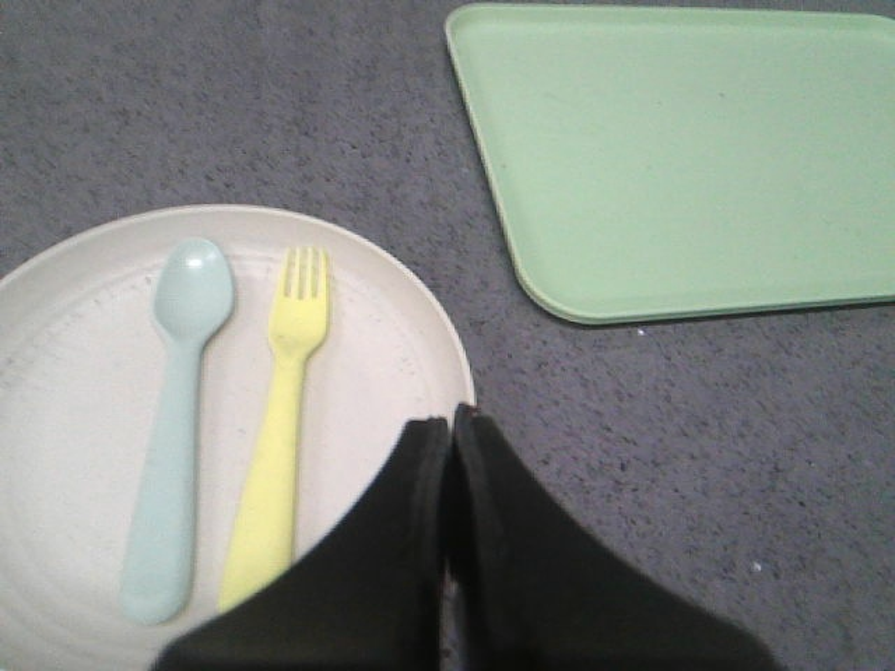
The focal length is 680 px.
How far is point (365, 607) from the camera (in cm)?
6.5
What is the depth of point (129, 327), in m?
0.296
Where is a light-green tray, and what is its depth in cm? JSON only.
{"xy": [691, 161], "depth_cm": 41.0}
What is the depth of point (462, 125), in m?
0.409
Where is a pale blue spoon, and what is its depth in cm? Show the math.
Location: (193, 292)
Endpoints: (155, 623), (201, 240)
Span in pixels = √((201 - 155)² + (623 - 240)²) = 386 px
True span ≈ 15.9 cm
Depth = focal length × true span / span in pixels = 680 × 15.9 / 386 = 28.0 cm
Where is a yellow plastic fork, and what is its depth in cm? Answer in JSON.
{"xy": [259, 555], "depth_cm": 24.2}
